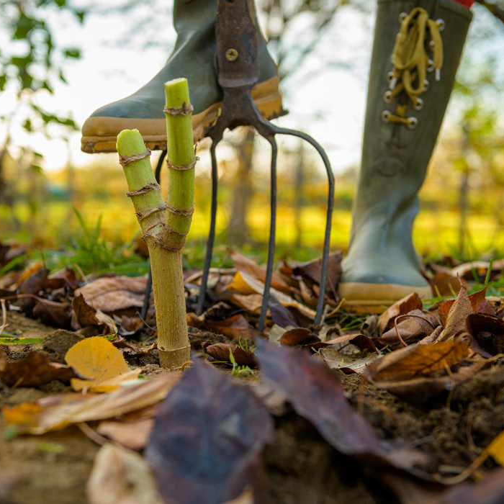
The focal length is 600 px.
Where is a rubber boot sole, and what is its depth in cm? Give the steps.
Position in the image: (156, 128)
Endpoints: (81, 142), (281, 99)
Size in pixels = sqrt((281 - 81)**2 + (142 - 99)**2) = 205 px
Actual size ~ 22.3 cm
Depth = focal length * actual size / size in pixels = 600 * 22.3 / 205 = 65.3 cm
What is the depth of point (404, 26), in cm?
82.4
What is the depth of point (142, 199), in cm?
49.7
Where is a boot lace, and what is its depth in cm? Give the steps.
Position in the image: (412, 64)
Endpoints: (399, 123), (425, 11)
Size in pixels = sqrt((425 - 399)**2 + (123 - 11)**2) = 115 px
Actual size ~ 15.9 cm
Depth = focal length * actual size / size in pixels = 600 * 15.9 / 115 = 83.0 cm
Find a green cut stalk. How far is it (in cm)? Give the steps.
Position in the image: (166, 217)
Endpoints: (166, 83), (169, 368)
Size in pixels = sqrt((169 - 166)**2 + (368 - 83)**2) = 285 px
Actual size ~ 23.6 cm
Depth = focal length * actual size / size in pixels = 600 * 23.6 / 285 = 49.7 cm
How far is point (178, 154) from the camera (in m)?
0.469
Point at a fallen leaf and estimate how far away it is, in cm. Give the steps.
Position in the image: (87, 405)
Endpoints: (6, 423), (178, 379)
Size in pixels = sqrt((178 - 6)**2 + (423 - 379)**2) = 178 px
Actual size ~ 12.3 cm
Depth = focal length * actual size / size in pixels = 600 * 12.3 / 178 = 41.5 cm
